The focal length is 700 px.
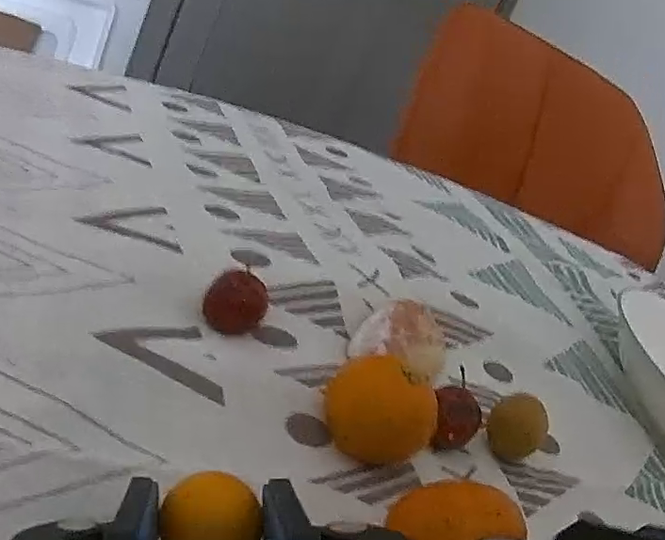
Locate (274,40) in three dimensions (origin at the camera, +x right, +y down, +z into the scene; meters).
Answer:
(-0.128, -0.565, 1.664)

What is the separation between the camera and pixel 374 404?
22.5 centimetres

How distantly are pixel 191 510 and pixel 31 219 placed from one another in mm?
176

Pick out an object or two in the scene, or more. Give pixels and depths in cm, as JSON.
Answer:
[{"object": "white ceramic bowl", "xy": [657, 388], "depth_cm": 34.6}, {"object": "orange chair", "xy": [535, 131], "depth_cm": 90.7}]

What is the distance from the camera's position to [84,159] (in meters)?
0.33

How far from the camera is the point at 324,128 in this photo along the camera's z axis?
5.972 feet

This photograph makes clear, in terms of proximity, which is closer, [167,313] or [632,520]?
[167,313]

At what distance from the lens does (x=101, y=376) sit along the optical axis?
0.20m

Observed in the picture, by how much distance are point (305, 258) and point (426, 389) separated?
0.12 m

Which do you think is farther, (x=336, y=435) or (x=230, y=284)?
(x=230, y=284)

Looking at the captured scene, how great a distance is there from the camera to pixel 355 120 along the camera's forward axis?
183.7cm

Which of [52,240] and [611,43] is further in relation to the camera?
[611,43]

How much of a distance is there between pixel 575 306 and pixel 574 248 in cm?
15.3

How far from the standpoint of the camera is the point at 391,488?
0.23 meters

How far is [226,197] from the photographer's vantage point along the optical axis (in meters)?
0.36

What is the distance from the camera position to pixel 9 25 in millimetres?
1415

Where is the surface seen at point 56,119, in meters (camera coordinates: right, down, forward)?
(-0.148, -0.085, 0.358)

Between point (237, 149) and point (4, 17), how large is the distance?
128.6 centimetres
